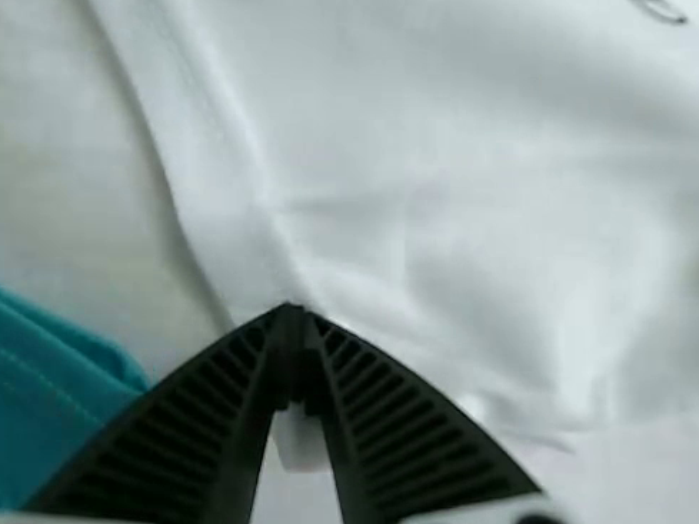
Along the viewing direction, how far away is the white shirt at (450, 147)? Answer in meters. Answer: 0.120 m
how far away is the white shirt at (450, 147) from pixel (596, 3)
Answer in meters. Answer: 0.035 m
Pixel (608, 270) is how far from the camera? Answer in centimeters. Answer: 12.5 cm
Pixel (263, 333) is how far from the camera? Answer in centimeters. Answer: 11.7 cm
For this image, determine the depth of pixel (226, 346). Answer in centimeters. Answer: 11.2 cm
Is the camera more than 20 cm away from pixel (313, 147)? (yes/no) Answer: No
